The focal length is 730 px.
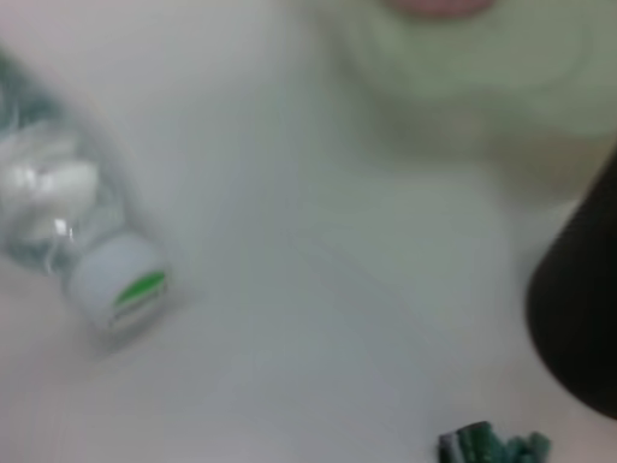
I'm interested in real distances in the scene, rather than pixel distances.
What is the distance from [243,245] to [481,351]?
10.2 centimetres

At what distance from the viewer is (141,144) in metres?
0.323

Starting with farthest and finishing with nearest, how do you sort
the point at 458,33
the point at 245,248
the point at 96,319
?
1. the point at 458,33
2. the point at 245,248
3. the point at 96,319

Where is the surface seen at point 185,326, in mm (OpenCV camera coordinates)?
(-46, 36, 277)

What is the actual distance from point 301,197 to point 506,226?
0.287 ft

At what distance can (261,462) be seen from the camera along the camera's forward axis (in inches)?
9.89

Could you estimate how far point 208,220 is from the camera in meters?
0.303

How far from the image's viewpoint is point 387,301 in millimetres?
285

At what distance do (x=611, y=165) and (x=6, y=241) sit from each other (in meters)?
0.198

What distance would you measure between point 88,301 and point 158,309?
41mm

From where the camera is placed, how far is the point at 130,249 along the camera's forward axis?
246mm

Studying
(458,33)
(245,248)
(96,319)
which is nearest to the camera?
(96,319)

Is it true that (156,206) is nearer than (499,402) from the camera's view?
No

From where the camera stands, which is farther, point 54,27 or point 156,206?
point 54,27

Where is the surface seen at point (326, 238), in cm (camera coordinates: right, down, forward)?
(0.7, 0.3, 30.0)

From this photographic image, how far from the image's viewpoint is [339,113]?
0.336 m

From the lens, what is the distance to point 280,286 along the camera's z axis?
0.288 m

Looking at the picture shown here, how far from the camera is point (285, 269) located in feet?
0.957

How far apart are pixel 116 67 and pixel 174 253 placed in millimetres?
108

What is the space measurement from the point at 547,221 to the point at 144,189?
171 mm

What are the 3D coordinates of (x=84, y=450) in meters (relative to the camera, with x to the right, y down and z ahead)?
(-0.076, 0.074, 0.252)

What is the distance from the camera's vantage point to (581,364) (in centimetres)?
25.2

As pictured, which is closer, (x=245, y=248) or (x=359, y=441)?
(x=359, y=441)
